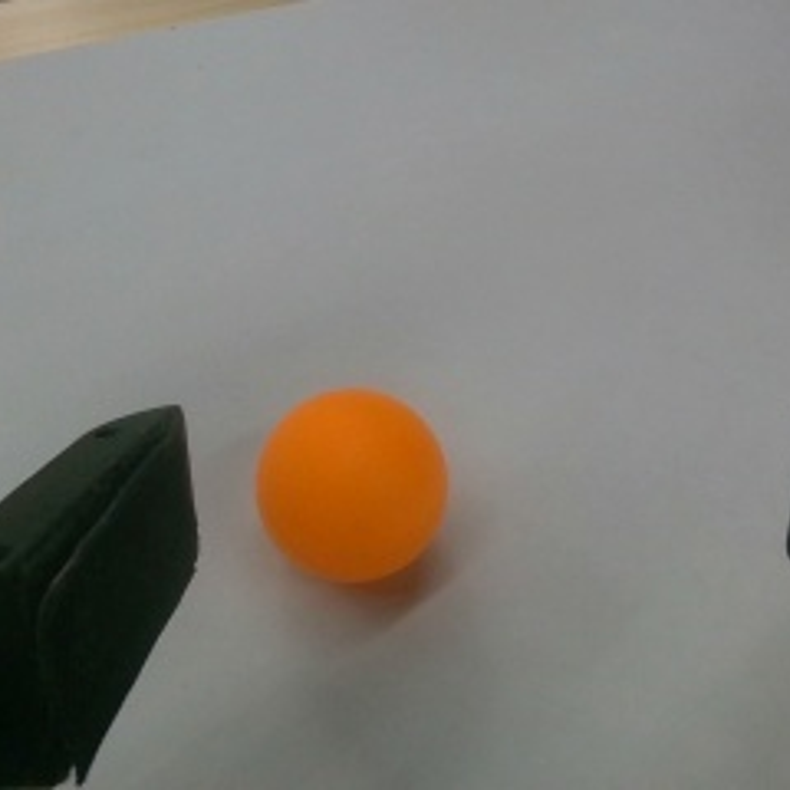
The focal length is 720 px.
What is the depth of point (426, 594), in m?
0.158
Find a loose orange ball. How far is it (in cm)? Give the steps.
Location: (353, 485)
Endpoints: (353, 390), (353, 584)
Apparent span = 584 − 390 = 194 px
Real span ≈ 3.9 cm
Depth = focal length × real span ÷ apparent span = 720 × 3.9 ÷ 194 = 14.5 cm
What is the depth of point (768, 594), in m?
0.166
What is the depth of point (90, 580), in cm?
6.8
